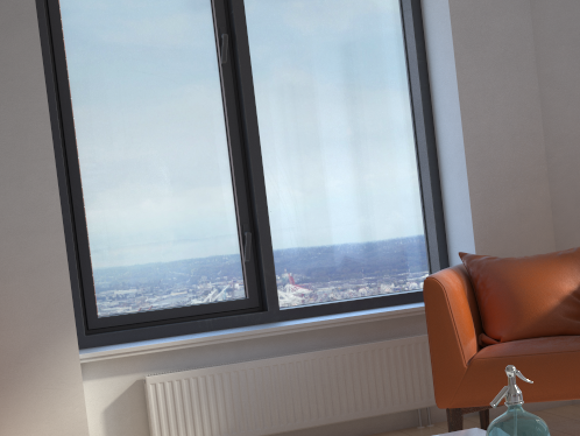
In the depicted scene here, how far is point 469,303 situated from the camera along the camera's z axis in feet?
14.7

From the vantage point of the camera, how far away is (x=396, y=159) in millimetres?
5509

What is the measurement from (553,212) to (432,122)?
0.79 metres

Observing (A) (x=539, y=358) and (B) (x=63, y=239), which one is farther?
(B) (x=63, y=239)

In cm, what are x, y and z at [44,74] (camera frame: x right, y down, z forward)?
(-114, -67, 494)

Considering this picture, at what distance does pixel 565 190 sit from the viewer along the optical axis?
5176 millimetres

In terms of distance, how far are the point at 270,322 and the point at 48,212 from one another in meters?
1.24

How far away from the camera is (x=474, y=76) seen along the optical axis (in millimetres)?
5141

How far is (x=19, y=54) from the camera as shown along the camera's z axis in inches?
181

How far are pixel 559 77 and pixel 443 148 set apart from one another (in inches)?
27.0

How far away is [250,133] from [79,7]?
1010mm

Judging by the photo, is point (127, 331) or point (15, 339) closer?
point (15, 339)

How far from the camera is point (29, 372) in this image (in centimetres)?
453

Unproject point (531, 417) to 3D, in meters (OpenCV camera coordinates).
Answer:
(0.47, 0.39, 1.96)

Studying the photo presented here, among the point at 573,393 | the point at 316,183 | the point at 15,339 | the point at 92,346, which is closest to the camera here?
the point at 573,393

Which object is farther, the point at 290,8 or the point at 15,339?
the point at 290,8

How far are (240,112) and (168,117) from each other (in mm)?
360

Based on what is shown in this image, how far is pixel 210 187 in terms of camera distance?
524 cm

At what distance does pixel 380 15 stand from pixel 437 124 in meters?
0.66

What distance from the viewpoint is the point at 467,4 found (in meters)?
5.15

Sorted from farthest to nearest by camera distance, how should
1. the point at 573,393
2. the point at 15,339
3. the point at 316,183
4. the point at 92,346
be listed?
the point at 316,183 → the point at 92,346 → the point at 15,339 → the point at 573,393

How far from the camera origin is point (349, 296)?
541 centimetres

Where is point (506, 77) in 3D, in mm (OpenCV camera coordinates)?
(1089, -707, 5184)
